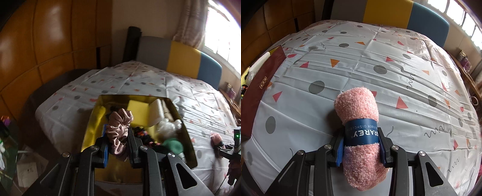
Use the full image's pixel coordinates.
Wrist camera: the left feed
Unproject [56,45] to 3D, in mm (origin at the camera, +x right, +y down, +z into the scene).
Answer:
(-523, -507, 531)

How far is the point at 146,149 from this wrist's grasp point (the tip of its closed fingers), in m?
0.065

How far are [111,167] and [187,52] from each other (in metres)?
1.159

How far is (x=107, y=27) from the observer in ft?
3.237

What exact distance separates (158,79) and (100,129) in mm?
511

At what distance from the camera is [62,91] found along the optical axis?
0.446 meters

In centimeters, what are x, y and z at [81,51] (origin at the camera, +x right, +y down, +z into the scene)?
(-40.0, -57.5, 81.3)

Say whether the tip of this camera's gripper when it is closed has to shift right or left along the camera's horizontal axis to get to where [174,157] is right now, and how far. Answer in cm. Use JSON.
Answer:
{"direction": "right", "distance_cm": 4.6}

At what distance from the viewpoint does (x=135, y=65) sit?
0.800 metres

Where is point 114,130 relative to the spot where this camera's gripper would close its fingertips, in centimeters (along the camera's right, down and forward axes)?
(-0.4, -0.8, -3.6)

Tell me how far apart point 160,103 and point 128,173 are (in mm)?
232

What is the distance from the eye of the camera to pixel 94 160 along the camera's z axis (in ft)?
0.207

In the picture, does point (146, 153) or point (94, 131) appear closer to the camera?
point (146, 153)

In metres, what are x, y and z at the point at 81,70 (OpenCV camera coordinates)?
(-0.318, -0.302, 0.715)

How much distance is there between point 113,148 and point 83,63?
105.8cm

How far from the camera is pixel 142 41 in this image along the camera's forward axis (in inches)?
34.25

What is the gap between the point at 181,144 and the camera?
19.6 cm

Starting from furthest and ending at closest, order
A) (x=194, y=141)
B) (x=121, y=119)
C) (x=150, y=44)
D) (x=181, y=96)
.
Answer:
(x=150, y=44), (x=181, y=96), (x=194, y=141), (x=121, y=119)

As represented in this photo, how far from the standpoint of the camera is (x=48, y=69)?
1.836 ft

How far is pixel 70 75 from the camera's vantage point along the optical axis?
2.070 feet

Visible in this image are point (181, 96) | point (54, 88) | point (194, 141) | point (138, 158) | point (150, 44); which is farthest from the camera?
point (150, 44)

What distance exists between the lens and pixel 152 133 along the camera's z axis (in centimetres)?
26.0

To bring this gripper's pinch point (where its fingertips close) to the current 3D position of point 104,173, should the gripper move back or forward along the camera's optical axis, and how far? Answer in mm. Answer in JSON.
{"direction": "forward", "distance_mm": 45}

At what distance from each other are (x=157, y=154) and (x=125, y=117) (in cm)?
5.8

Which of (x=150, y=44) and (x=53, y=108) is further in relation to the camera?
(x=150, y=44)

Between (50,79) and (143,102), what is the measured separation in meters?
0.764

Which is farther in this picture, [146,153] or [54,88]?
[54,88]
